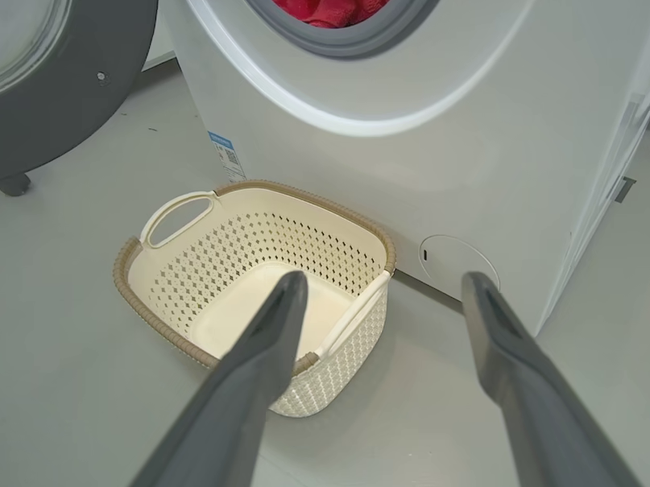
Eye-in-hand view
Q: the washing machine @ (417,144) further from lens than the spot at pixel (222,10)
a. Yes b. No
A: b.
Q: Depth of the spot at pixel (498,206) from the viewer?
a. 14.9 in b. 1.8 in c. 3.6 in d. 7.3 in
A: a.
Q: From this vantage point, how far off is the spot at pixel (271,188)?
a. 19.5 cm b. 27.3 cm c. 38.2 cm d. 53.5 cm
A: d.
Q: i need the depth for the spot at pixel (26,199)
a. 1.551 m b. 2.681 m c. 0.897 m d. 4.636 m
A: c.
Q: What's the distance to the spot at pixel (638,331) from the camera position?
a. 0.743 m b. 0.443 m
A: b.
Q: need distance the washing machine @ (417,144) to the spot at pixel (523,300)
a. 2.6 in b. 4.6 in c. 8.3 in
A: c.
